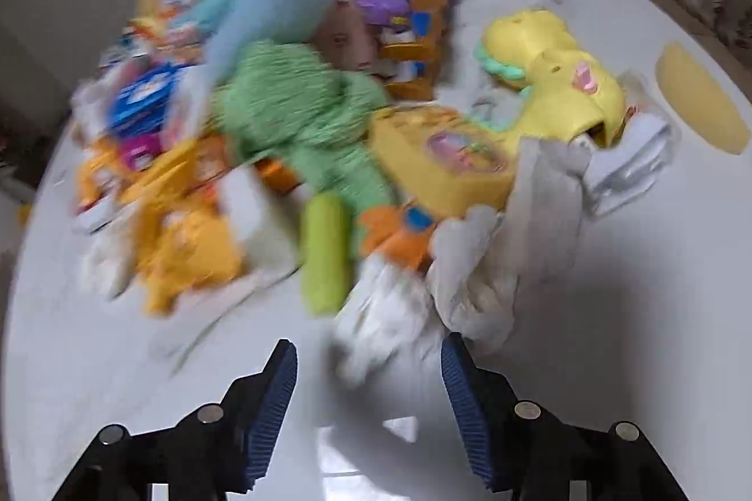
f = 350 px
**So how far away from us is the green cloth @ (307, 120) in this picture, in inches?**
~5.4 inches

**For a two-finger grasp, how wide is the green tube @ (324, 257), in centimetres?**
~2.1 centimetres

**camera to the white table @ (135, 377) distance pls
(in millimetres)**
~170 millimetres

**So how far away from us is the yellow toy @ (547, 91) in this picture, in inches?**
~4.8 inches

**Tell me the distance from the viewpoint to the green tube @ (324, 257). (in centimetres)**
~14.3 centimetres

